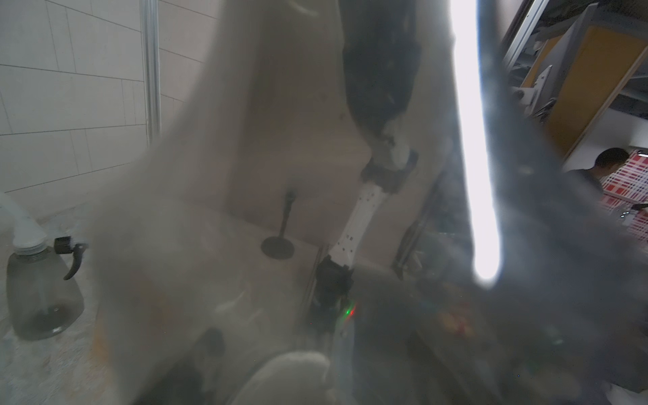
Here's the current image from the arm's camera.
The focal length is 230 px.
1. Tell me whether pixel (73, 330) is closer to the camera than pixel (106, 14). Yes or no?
Yes.
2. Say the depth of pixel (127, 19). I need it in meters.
0.620 m.
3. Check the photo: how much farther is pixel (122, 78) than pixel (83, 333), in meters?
0.271 m.
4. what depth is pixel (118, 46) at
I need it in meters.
0.624 m.
